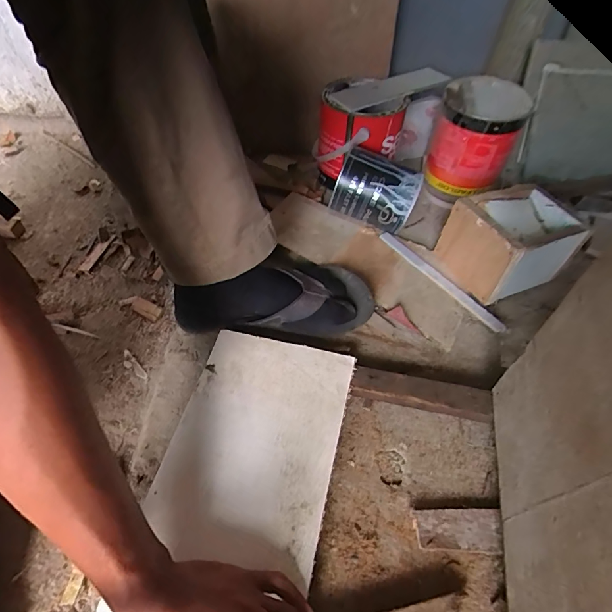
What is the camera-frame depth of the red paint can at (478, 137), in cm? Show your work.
Edge pixels: (491, 75), (453, 199)
Actual size across the view ≈ 24.4 cm
Size in pixels = √((491 − 453)² + (199 − 75)²) = 130 px
Focal length ≈ 390 px
Depth = focal length × actual size ÷ size in pixels = 390 × 24.4 ÷ 130 = 73.2 cm
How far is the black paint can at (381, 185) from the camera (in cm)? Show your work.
Edge pixels: (338, 174), (414, 206)
Actual size across the view ≈ 13.3 cm
Size in pixels = √((414 − 338)² + (206 − 174)²) = 82 px
Depth = focal length × actual size ÷ size in pixels = 390 × 13.3 ÷ 82 = 63.3 cm
